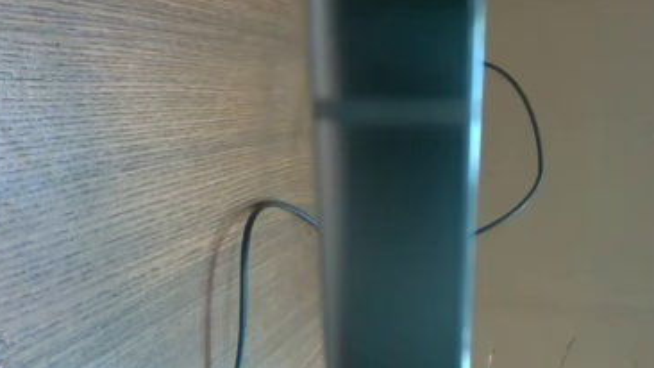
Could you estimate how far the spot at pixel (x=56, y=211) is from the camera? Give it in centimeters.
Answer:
20.6 centimeters.
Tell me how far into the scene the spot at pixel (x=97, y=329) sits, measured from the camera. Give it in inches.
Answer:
8.9 inches.
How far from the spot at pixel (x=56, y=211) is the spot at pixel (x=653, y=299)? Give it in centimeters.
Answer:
81.2 centimeters.
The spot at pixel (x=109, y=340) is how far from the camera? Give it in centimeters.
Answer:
23.3 centimeters.
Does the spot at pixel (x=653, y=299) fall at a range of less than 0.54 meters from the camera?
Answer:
No.
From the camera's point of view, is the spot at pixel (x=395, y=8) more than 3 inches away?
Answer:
No.
